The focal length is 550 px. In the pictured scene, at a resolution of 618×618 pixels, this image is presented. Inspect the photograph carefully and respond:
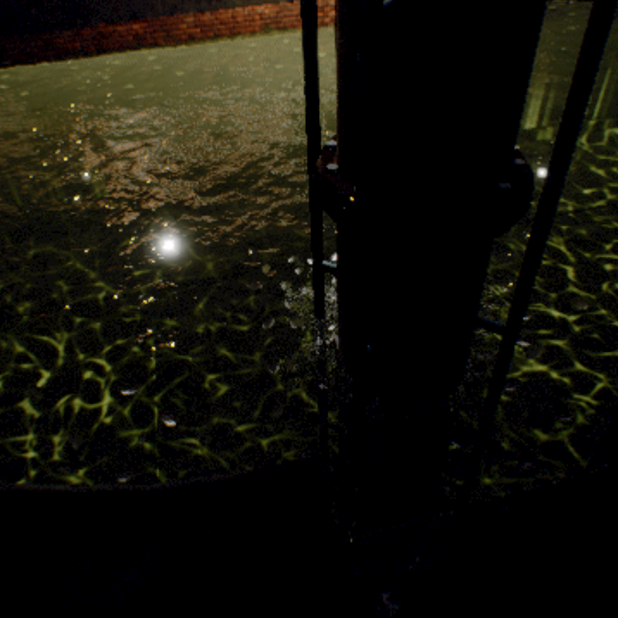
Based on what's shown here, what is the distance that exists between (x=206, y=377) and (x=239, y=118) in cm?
551

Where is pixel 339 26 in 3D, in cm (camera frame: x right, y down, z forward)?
(15, -140, 262)

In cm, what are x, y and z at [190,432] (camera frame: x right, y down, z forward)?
(-184, 188, 877)

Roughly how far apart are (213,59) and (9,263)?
589cm

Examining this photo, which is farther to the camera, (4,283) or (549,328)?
(4,283)

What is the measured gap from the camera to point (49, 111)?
34.0ft

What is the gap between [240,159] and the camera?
1207 cm

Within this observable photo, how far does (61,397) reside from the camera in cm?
950

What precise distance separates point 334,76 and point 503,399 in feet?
23.2

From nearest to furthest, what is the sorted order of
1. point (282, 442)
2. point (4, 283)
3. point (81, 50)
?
point (282, 442)
point (81, 50)
point (4, 283)

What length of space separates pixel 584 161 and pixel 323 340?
11.2 m

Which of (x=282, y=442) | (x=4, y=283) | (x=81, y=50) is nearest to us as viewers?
(x=282, y=442)

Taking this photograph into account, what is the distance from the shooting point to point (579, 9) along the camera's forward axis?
1153 cm

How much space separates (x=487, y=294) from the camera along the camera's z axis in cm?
1090

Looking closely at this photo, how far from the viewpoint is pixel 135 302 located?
1084 cm

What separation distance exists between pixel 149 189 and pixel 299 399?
6.02m

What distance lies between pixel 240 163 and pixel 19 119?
4505 millimetres

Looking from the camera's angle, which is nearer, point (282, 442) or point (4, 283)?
point (282, 442)

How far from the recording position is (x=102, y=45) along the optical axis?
9.78 metres

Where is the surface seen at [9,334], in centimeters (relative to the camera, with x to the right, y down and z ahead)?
(-563, 43, 1036)

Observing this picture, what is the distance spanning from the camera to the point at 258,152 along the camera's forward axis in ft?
39.6

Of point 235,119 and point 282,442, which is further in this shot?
point 235,119

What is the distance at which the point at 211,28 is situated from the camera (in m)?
10.0
